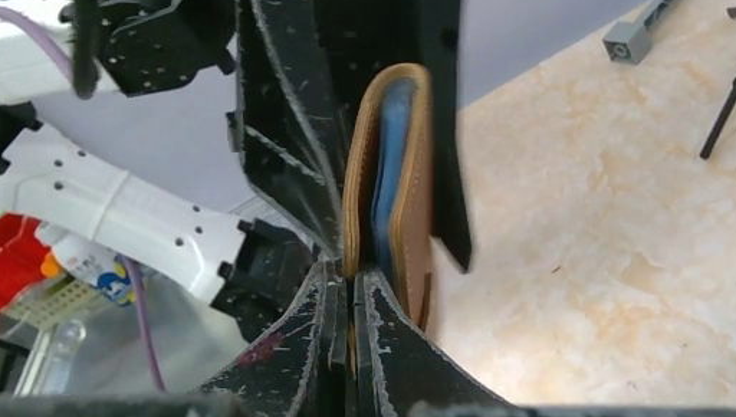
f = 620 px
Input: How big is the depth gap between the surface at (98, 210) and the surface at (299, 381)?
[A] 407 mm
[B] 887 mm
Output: [A]
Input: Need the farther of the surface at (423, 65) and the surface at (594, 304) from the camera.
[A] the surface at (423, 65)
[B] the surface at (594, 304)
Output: [B]
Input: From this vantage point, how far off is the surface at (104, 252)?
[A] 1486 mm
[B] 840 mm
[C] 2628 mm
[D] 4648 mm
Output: [B]
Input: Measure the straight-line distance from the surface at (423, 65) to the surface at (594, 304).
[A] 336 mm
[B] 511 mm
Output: [A]
